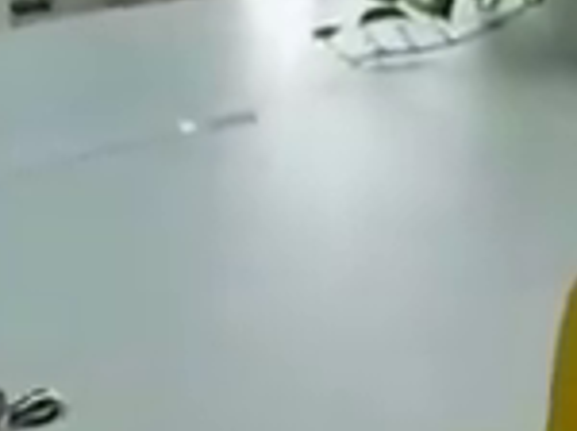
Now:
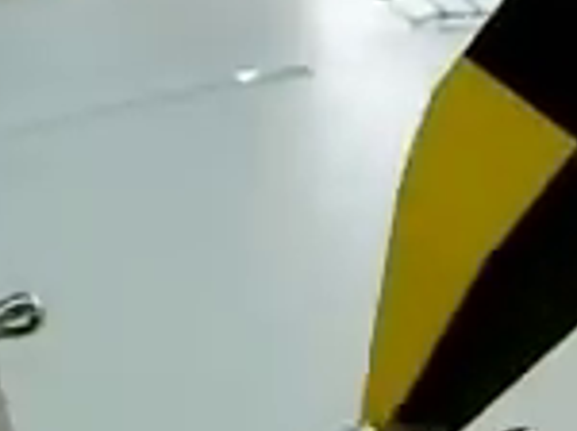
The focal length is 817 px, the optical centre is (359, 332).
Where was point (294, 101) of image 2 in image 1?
[243, 149]
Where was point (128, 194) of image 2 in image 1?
[93, 252]
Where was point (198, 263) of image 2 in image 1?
[166, 322]
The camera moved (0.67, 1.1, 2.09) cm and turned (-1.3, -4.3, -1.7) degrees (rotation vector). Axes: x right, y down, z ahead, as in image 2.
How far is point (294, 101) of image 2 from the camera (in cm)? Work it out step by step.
Same point in image 1: (243, 149)
Lens distortion: too large to triangulate
Depth by eye ≈ 43.3 cm
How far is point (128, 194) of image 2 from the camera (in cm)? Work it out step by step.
Same point in image 1: (93, 252)
Lens distortion: too large to triangulate
Depth by eye ≈ 31.8 cm
